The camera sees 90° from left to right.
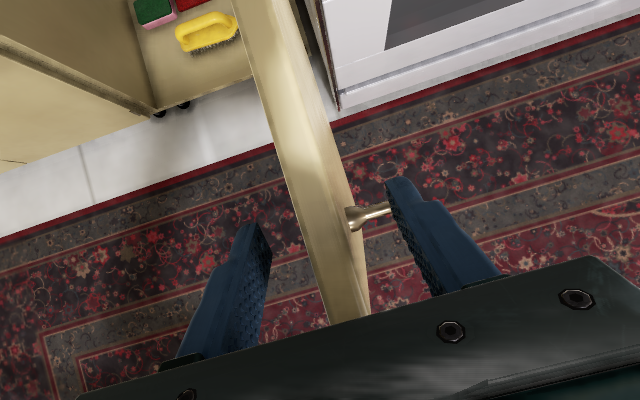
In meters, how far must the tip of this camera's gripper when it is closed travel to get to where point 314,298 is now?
0.80

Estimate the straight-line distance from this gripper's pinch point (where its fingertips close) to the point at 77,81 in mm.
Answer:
733

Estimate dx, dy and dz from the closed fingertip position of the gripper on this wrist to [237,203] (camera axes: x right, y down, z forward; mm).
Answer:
(-244, 1, 785)

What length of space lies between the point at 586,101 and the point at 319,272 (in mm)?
1024

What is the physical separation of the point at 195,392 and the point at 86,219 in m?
1.17

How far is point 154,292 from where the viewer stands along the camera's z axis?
96.3 cm

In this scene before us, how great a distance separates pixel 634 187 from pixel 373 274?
69.4cm

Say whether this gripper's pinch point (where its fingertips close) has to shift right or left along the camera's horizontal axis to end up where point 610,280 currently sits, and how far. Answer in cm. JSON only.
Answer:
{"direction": "right", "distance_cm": 4.6}

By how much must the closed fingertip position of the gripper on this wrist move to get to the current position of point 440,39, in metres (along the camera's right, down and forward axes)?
(0.232, -0.321, 0.471)

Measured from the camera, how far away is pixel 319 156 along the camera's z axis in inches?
5.02

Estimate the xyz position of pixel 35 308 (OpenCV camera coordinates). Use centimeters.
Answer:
(-89.7, 34.2, 101.1)

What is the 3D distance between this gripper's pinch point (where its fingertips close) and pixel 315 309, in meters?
0.81

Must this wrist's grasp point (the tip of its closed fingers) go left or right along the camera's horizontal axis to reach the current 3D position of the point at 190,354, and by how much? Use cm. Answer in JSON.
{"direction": "left", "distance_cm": 3.7}

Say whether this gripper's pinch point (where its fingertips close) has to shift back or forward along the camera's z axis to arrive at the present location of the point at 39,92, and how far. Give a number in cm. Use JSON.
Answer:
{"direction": "forward", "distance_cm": 45.8}

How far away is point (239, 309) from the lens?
106 mm

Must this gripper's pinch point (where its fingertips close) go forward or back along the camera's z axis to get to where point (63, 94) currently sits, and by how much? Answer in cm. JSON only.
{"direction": "forward", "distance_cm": 48.6}

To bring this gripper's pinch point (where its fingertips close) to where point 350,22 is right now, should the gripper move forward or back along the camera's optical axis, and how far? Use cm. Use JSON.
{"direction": "forward", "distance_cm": 32.2}

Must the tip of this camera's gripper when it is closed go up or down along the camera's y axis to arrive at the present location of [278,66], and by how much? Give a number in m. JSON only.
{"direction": "up", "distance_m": 0.062}

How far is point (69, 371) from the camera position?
0.99 metres

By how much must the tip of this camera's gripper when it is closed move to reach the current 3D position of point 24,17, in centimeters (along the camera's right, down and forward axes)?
(-49.3, -31.2, 37.9)
